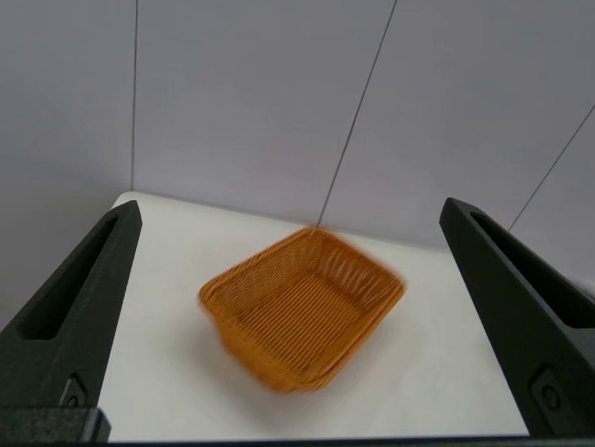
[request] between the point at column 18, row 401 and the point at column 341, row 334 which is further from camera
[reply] the point at column 341, row 334
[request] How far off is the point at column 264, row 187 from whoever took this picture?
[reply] 80.7 cm
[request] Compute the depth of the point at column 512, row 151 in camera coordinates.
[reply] 80.7 cm
